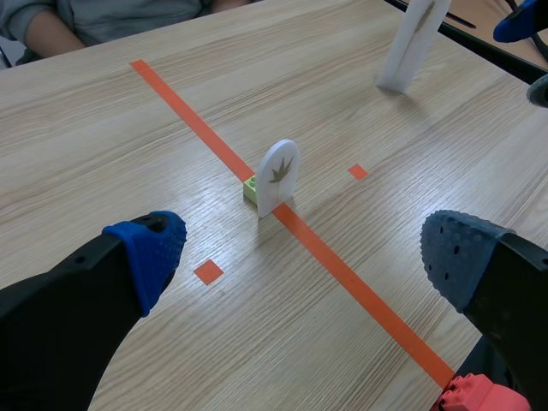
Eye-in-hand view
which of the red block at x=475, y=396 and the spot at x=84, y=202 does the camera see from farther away the spot at x=84, y=202
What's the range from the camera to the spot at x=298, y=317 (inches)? ~11.8 inches
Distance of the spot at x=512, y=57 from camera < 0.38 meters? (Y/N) N
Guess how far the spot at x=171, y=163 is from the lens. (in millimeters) ~376 millimeters
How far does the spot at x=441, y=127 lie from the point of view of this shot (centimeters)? ~47.3 centimeters
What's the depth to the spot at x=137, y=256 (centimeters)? ~9.1 centimeters
